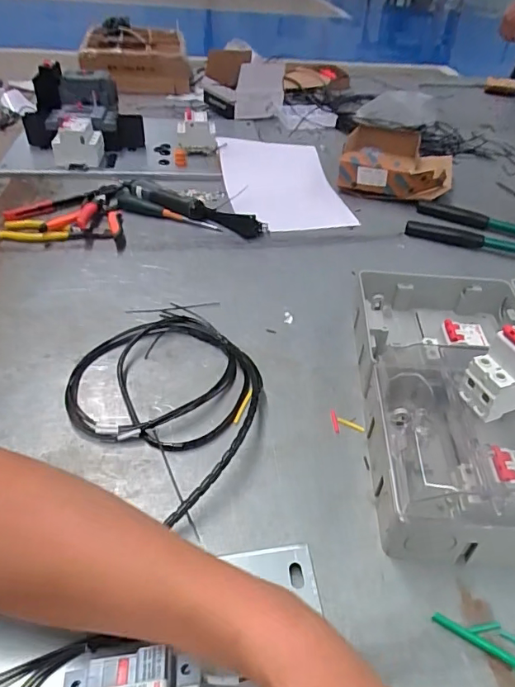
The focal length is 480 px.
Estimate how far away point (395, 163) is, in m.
0.968
